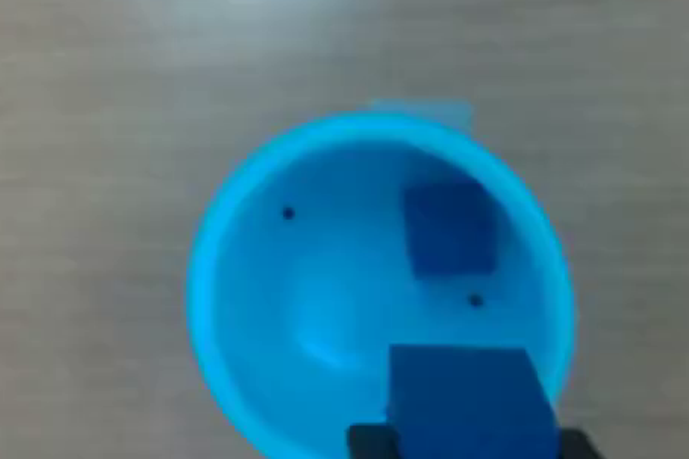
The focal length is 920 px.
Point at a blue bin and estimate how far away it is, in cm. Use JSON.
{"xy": [318, 265], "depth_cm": 31.3}
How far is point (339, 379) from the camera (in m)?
0.308
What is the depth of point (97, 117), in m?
0.322
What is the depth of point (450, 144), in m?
0.234
